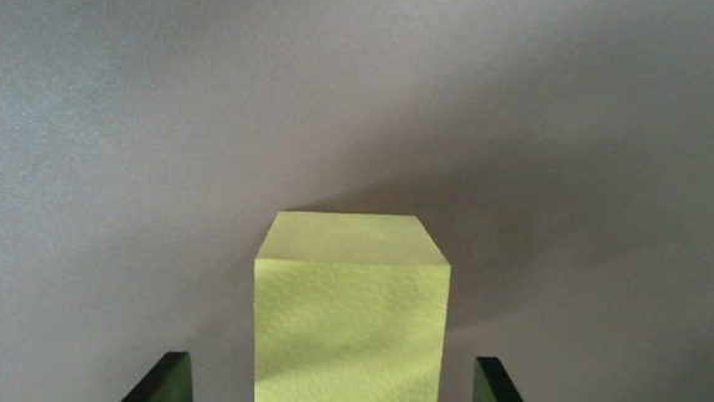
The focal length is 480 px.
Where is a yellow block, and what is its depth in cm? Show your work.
Pixel: (352, 285)
Edges: (255, 321), (444, 322)
Span in the image = √((444 − 255)² + (322 − 321)²) = 189 px
Physical span ≈ 5.7 cm
Distance = focal length × physical span ÷ span in the image = 480 × 5.7 ÷ 189 = 14.5 cm
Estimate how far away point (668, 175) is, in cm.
20.9
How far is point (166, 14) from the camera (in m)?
0.179
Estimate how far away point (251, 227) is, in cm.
20.2
